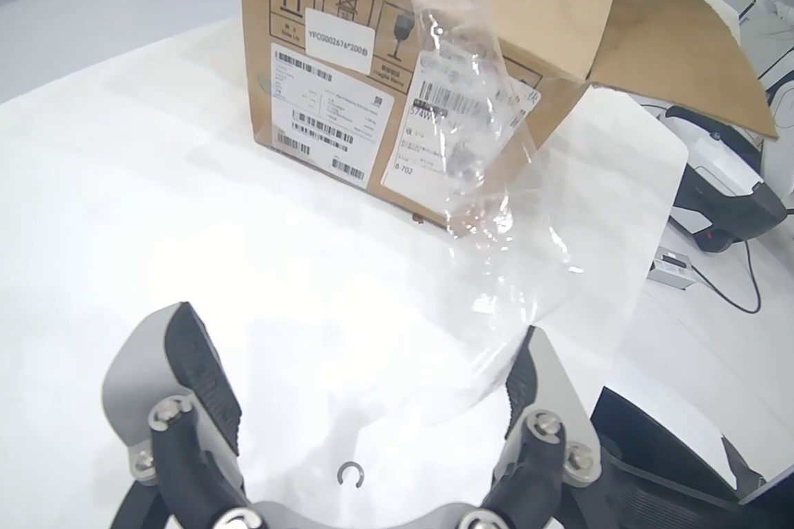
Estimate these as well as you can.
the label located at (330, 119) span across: 103mm
